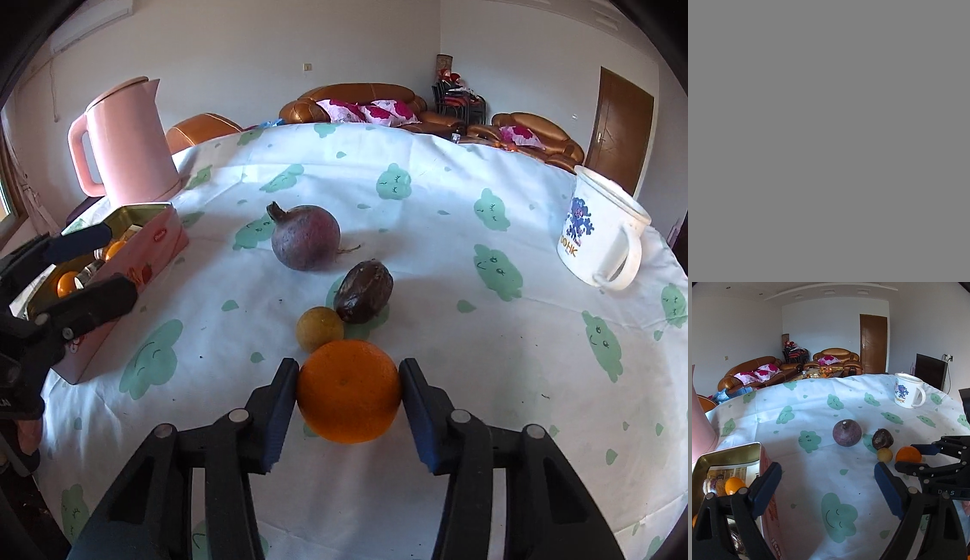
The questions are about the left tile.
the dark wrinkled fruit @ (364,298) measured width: 39 millimeters
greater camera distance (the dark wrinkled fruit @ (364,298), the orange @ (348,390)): The dark wrinkled fruit
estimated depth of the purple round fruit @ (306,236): 170 millimeters
